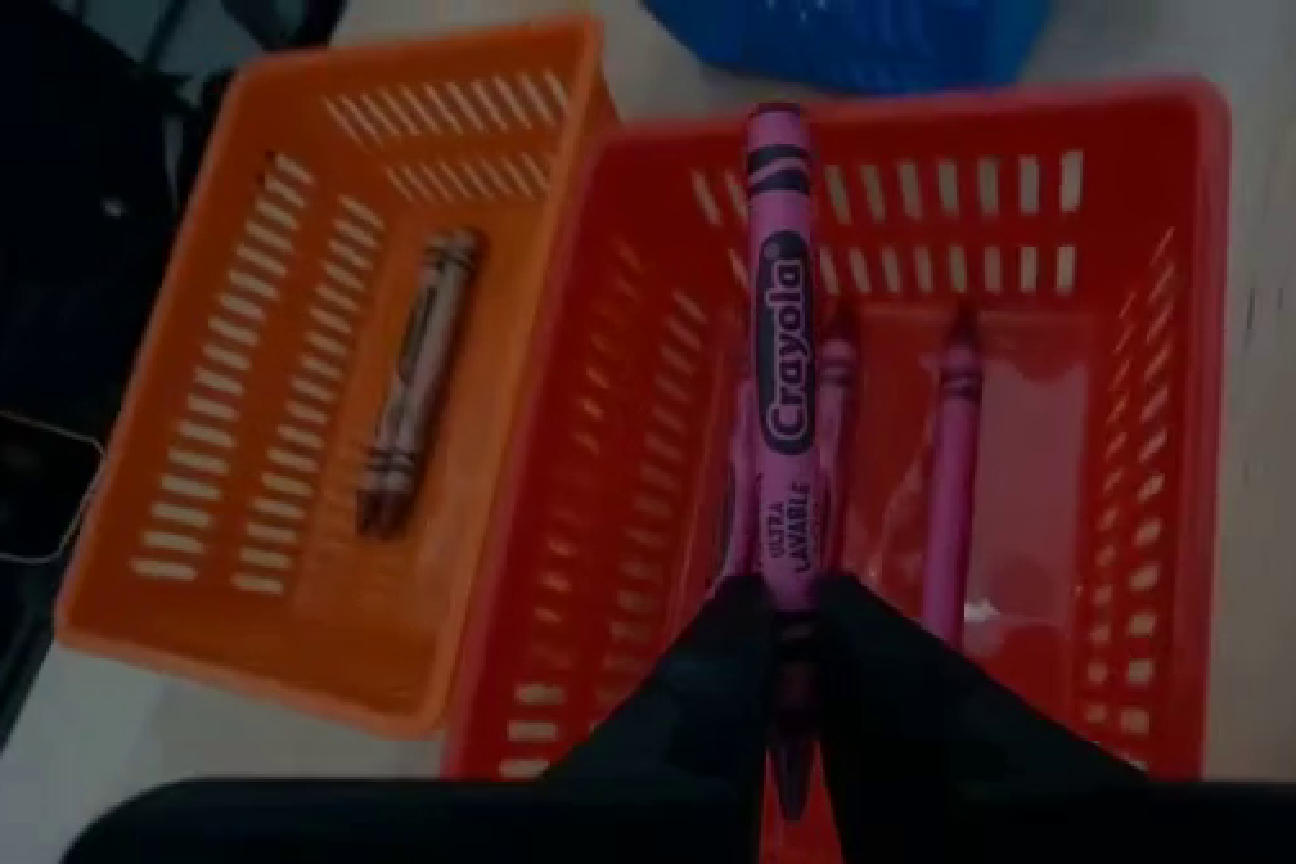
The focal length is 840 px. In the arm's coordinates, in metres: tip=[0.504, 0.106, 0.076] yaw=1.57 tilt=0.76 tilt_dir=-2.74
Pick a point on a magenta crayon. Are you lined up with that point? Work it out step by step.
Magenta crayon: at (963, 356)
Spot straight below the gripper: (880, 661)
Error right in the image ≈ 0.023 m
Error up in the image ≈ 0.062 m
Image right, in the arm's axes = (cos(yaw), sin(yaw)) = (cos(1.57), sin(1.57)) = (0.001, 1.000)
Image up, in the arm's axes = (-sin(yaw), cos(yaw)) = (-1.000, 0.001)
Move = error right · image right + error up · image up = 0.023 · (0.001, 1.000) + 0.062 · (-1.000, 0.001) = (-0.062, 0.023) m
Target = tip + move = (0.504, 0.106) + (-0.062, 0.023) = (0.442, 0.129) m
Length of the move = √((-0.062)² + 0.023²) = 0.066 m
Lined up (within 0.02 m)? 0.066 ≥ 0.02, so no
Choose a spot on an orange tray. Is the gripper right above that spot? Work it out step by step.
Orange tray: at (384, 142)
Spot straight below the gripper: (880, 661)
Error right in the image ≈ -0.120 m
Error up in the image ≈ 0.139 m
Image right, in the arm's axes = (cos(yaw), sin(yaw)) = (cos(1.57), sin(1.57)) = (0.001, 1.000)
Image up, in the arm's axes = (-sin(yaw), cos(yaw)) = (-1.000, 0.001)
Move = error right · image right + error up · image up = -0.120 · (0.001, 1.000) + 0.139 · (-1.000, 0.001) = (-0.139, -0.120) m
Target = tip + move = (0.504, 0.106) + (-0.139, -0.120) = (0.365, -0.014) m
Length of the move = √((-0.139)² + (-0.120)²) = 0.184 m
Lined up (within 0.02 m)? 0.184 ≥ 0.02, so no
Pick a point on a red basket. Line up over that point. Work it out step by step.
Red basket: at (1032, 204)
Spot straight below the gripper: (880, 661)
Error right in the image ≈ 0.039 m
Error up in the image ≈ 0.077 m
Image right, in the arm's axes = (cos(yaw), sin(yaw)) = (cos(1.57), sin(1.57)) = (0.001, 1.000)
Image up, in the arm's axes = (-sin(yaw), cos(yaw)) = (-1.000, 0.001)
Move = error right · image right + error up · image up = 0.039 · (0.001, 1.000) + 0.077 · (-1.000, 0.001) = (-0.077, 0.039) m
Target = tip + move = (0.504, 0.106) + (-0.077, 0.039) = (0.427, 0.145) m
Length of the move = √((-0.077)² + 0.039²) = 0.086 m
Lined up to begin with (within 0.02 m)? 0.086 ≥ 0.02, so no
